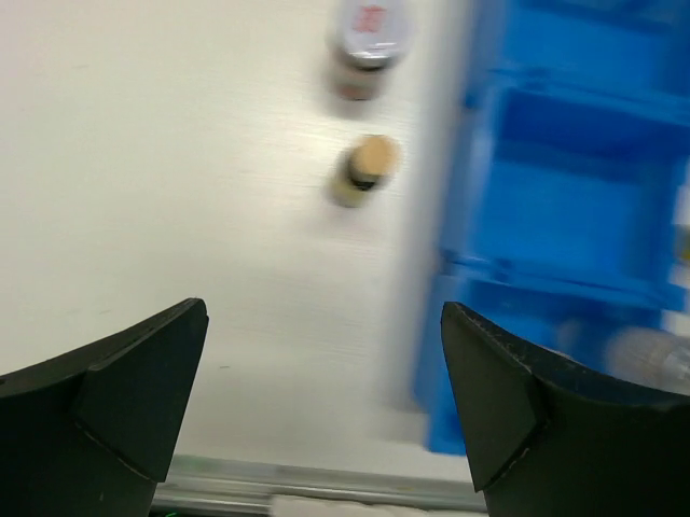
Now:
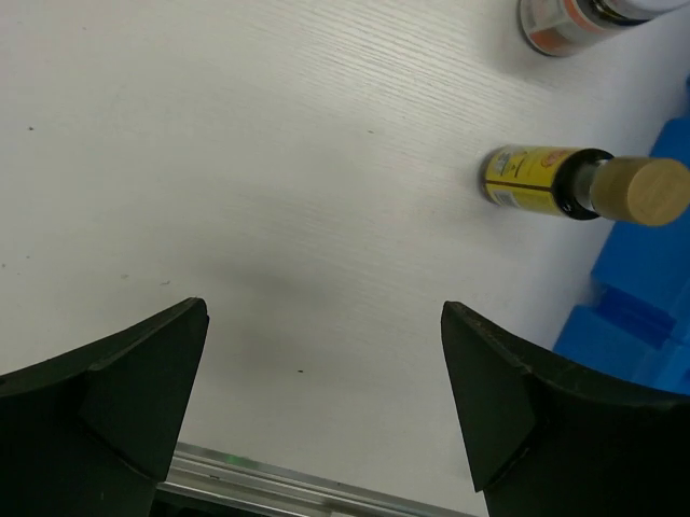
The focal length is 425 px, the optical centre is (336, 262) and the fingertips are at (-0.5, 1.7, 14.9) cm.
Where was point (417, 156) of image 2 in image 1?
[282, 183]
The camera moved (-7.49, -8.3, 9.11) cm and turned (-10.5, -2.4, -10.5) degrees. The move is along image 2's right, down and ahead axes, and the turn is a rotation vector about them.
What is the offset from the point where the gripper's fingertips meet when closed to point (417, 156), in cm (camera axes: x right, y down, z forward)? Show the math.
In image 1: (282, 183)
Lens distortion: small
Without the rotation = (282, 183) rotated by (10.5, 2.4, 10.5) degrees = (321, 92)
Disparity in x = 321 - 417 = -96 px
Pixels from centre = 321 - 336 = -15 px
Depth = (focal length * move right - pixels from centre * move ahead) / disparity = (425 * (-7.49) - (-15) * 9.11) / (-96) = (-3183.25 - (-136.65)) / (-96) = -3046.6 / (-96) = 31.7 cm
Right of the camera = (x - centre x) * depth / focal length = (417 - 336) * 31.7 / 425 = 6.0 cm
Down from the camera = (y - centre y) * depth / focal length = (156 - 262) * 31.7 / 425 = -7.9 cm
From the fingertips = (right, down, depth) - fingertips = (6.0, -7.9, 31.7) - (-0.5, 1.7, 14.9) = (6.5, -9.6, 16.8) cm
Between the fingers? no
